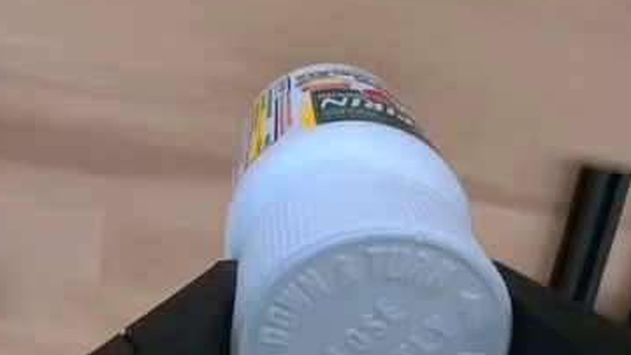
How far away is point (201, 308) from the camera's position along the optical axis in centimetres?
8.3

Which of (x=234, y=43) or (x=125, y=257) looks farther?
(x=125, y=257)

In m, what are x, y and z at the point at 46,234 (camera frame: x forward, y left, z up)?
(0.346, 0.164, -0.035)

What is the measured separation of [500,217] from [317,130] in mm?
257

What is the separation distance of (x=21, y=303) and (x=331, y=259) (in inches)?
13.36

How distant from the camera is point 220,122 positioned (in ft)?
1.090

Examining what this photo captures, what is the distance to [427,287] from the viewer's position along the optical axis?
8.1 cm

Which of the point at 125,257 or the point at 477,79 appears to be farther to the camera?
the point at 125,257

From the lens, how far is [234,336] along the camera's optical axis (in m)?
0.083

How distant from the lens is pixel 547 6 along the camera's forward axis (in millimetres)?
175

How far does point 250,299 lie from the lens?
0.264 feet

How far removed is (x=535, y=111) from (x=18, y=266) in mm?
313

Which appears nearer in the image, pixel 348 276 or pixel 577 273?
pixel 348 276

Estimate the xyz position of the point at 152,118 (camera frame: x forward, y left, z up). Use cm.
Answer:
(33.3, 9.5, 3.4)

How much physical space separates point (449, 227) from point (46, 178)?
31.4 centimetres

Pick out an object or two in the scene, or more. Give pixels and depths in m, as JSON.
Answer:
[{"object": "white bottle", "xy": [359, 278], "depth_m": 0.080}]

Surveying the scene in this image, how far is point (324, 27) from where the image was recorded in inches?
6.96

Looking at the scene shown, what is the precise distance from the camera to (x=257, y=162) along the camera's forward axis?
109 mm
